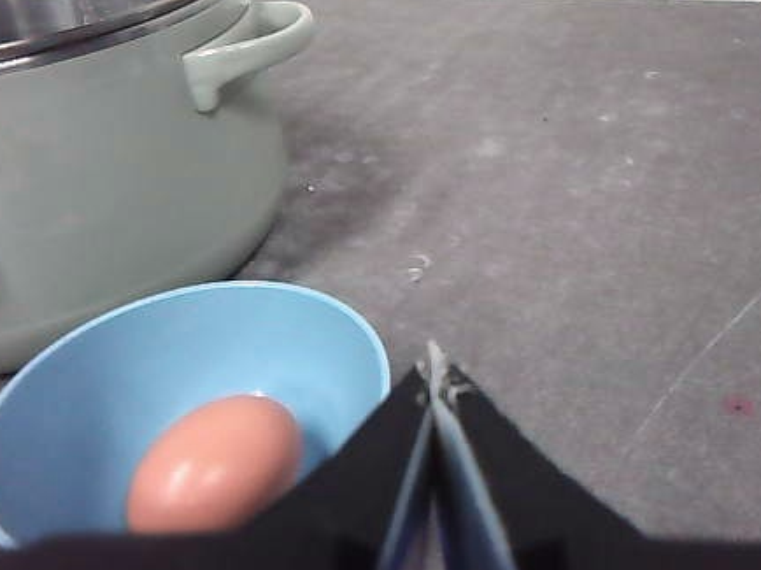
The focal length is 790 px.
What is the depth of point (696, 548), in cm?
5.8
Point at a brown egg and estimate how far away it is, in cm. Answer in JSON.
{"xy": [214, 463], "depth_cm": 23.9}
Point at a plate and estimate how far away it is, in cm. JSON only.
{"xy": [74, 418], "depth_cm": 26.0}
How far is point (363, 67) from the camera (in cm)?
62.9
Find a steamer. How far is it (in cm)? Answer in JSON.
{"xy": [55, 199], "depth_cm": 28.7}
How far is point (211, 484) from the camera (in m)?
0.235
